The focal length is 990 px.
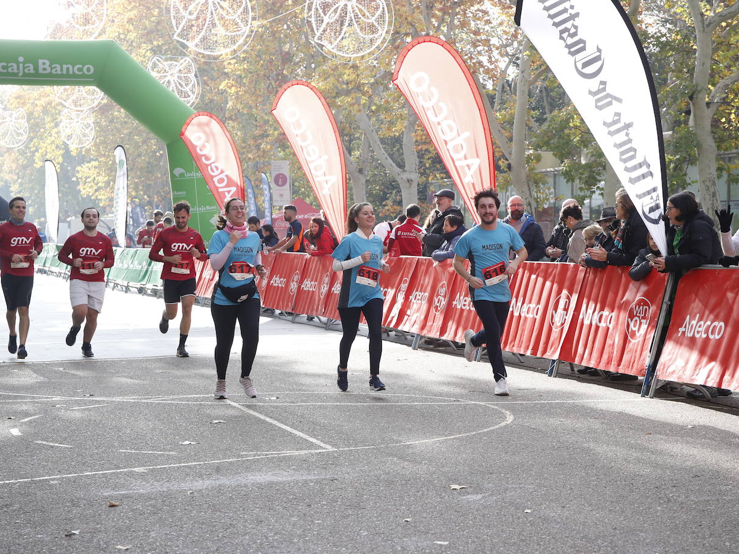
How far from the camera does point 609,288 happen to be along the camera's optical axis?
10158 mm

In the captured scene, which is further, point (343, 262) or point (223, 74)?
point (223, 74)

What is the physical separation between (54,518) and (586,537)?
2.69 m

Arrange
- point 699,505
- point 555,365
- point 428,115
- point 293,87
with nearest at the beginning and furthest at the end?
point 699,505, point 555,365, point 428,115, point 293,87

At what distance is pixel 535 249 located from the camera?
40.6ft

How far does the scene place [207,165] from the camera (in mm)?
21919

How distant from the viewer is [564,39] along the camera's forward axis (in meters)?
10.1

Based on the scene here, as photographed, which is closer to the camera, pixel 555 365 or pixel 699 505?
pixel 699 505

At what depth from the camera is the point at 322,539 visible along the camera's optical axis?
4719 millimetres

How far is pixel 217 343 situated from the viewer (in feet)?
30.2

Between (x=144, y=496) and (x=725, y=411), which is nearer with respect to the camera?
(x=144, y=496)

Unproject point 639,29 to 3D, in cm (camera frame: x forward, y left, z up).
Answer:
(2699, -733, 671)

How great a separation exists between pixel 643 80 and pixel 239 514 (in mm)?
6242

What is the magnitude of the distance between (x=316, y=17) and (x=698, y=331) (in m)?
21.6

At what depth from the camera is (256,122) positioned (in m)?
49.2

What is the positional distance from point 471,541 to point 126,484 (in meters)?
2.26

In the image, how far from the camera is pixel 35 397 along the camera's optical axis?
9.35 m

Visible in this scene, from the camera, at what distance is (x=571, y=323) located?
34.8 feet

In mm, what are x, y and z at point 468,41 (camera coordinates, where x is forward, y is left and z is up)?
(31815, -3158, 7547)

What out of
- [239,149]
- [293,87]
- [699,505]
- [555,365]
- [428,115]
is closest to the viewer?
[699,505]

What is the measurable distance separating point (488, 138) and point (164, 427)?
7.39 metres

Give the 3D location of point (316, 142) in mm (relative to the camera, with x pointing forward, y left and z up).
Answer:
(17734, 951, 2403)

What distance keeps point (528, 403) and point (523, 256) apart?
5.08ft
